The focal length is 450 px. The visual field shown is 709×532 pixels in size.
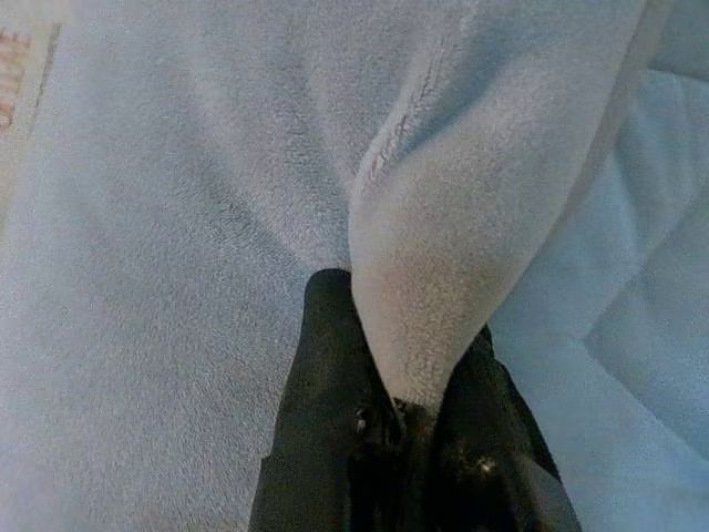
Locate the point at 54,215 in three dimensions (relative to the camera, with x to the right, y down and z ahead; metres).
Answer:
(-0.076, -0.012, 0.112)

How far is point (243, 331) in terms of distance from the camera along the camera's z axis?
0.323 ft

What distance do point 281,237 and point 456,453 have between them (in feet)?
0.189

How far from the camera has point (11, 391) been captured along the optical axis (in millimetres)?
106

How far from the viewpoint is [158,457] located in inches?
3.69

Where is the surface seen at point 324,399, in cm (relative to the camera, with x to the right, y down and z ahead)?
(-0.4, 1.8, 5.8)

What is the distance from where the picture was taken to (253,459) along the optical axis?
91 millimetres

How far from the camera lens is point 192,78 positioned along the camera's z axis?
10.0 centimetres

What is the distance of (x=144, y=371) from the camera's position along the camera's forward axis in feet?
0.327

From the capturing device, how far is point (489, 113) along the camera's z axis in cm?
6.5

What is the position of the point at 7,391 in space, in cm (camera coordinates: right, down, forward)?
(-8.4, 3.1, 10.7)

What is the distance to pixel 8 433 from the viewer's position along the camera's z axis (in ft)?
0.339

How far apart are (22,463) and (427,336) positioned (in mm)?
100

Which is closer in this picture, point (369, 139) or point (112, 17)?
point (369, 139)

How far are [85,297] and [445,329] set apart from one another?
0.089 meters

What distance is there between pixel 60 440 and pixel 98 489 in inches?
0.59

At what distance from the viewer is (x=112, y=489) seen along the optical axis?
0.094 meters

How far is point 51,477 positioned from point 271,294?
0.063m

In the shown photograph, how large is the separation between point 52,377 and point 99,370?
0.013 metres

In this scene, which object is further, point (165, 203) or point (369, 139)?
point (165, 203)
